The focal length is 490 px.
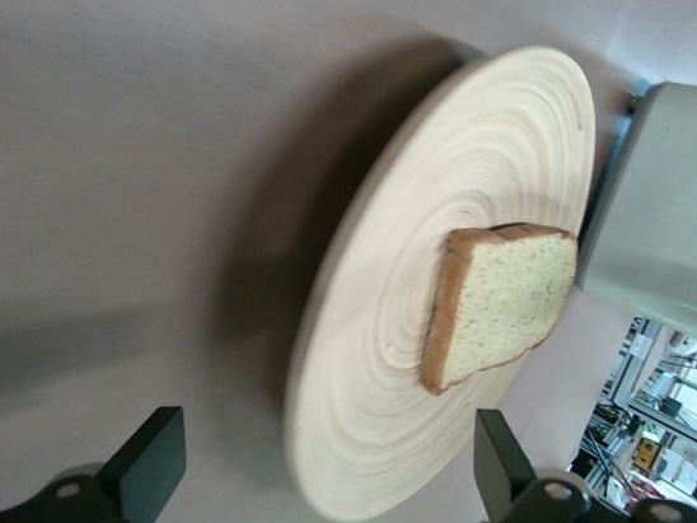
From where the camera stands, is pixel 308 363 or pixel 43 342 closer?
pixel 43 342

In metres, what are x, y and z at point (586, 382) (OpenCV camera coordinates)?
(0.459, 0.233, 0.938)

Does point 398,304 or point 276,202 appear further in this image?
point 398,304

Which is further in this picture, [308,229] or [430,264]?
[430,264]

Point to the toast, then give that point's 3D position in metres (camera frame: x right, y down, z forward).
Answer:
[503,302], at (0.109, 0.029, 0.345)

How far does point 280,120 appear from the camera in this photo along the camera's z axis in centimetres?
19.5

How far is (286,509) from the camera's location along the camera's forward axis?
30.7 centimetres

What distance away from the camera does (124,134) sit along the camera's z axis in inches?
6.03

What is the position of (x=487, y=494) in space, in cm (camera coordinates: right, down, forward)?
(3.8, 6.3, 13.4)

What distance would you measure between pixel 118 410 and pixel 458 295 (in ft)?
0.657

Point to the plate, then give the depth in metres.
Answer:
(369, 449), 0.297 metres

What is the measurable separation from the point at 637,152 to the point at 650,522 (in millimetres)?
506

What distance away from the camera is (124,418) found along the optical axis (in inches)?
7.60

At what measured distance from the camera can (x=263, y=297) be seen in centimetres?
22.6

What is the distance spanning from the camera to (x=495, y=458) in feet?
0.412

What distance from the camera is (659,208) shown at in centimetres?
49.2

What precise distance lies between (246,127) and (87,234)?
0.067m

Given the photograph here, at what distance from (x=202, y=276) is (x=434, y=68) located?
15.8 cm

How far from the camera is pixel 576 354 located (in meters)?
0.774
